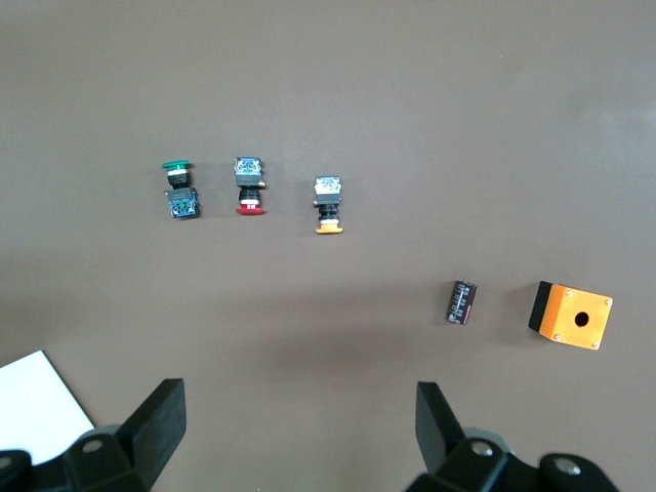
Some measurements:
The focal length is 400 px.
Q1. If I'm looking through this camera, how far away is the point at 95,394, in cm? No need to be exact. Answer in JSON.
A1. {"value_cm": 61}

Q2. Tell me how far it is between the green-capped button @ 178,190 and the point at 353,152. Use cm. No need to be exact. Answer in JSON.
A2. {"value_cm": 25}

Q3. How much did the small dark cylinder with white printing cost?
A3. I can't tell its price from the photo.

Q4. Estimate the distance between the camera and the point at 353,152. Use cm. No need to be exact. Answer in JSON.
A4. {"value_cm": 58}

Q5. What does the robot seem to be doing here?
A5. It seems to be above a surface with small parts scattered on it, perhaps about to pick one up, but nothing is clearly being gripped yet.

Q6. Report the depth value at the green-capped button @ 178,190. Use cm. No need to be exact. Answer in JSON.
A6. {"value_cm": 56}

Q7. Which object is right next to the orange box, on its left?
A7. The small dark cylinder with white printing.

